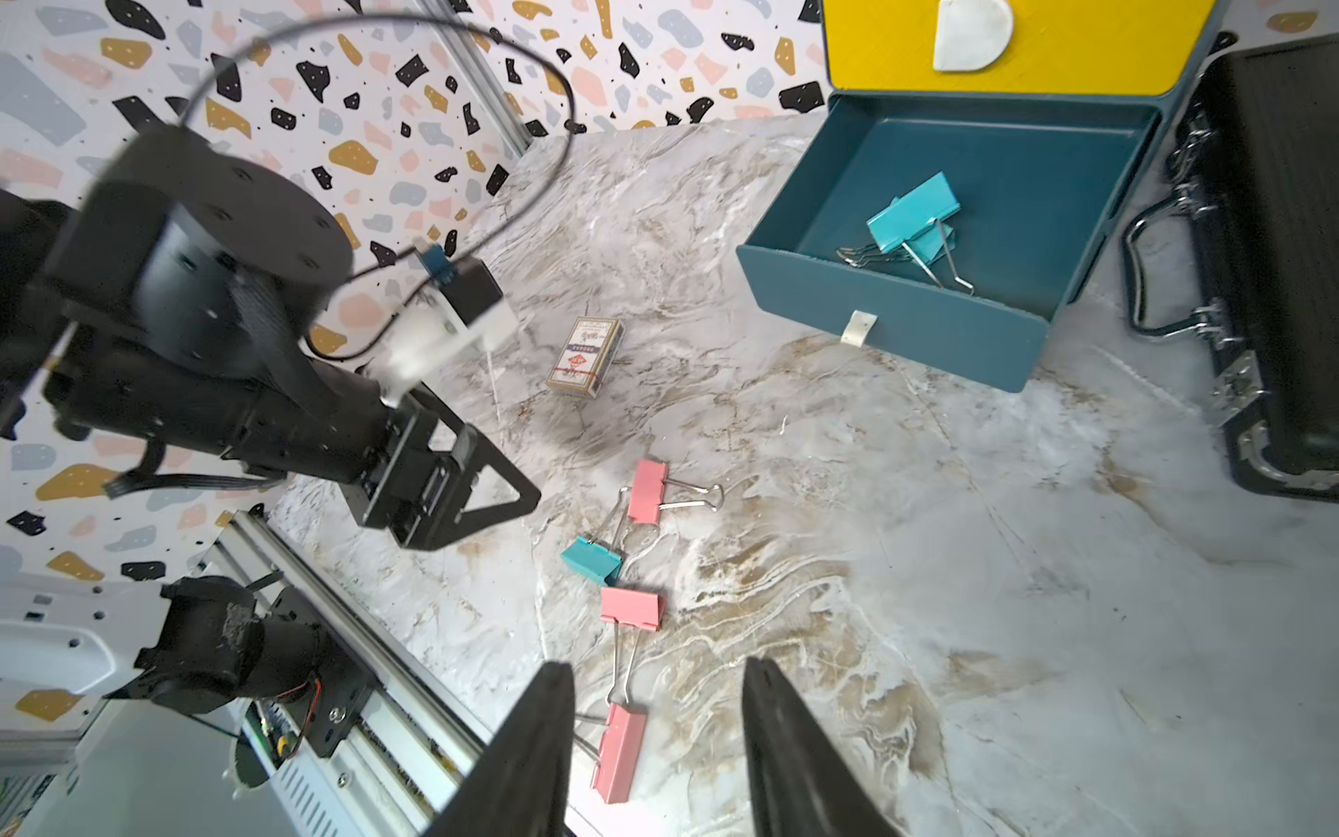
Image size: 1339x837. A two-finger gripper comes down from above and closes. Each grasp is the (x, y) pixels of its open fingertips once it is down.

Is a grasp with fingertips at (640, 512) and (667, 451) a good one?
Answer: No

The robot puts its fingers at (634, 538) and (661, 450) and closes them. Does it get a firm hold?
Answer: Yes

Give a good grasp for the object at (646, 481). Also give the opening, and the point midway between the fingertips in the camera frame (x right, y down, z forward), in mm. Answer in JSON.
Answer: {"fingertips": [[628, 491], [675, 497]], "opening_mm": 47, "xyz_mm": [-7, 64, 413]}

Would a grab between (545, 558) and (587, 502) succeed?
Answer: No

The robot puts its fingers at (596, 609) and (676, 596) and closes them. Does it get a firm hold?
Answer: Yes

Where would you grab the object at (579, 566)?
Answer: [[579, 611], [649, 560]]

